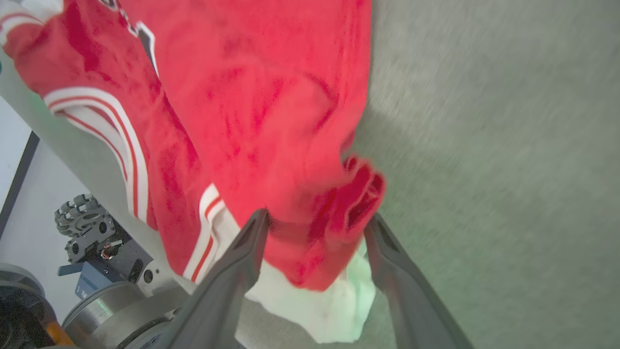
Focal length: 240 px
In this image, the depth of the cushion seen at [490, 145] is roughly 11.8 centimetres.
When the surface at [143, 166] and the shirt seen at [268, 96] are compared by camera distance, the farther is the surface at [143, 166].
The surface at [320, 85] has a depth from the camera of 13.3 centimetres.
The surface at [259, 172] has a depth from the camera of 14.1 centimetres.
Seen from the camera, the surface at [505, 215] lies at a depth of 12.1 centimetres.
Relative to the camera, the surface at [462, 209] sits at a depth of 12.7 centimetres.
The surface at [267, 91] sits 13.9 centimetres from the camera.
Along the camera's viewing axis, the surface at [431, 44] is 12.3 centimetres out.
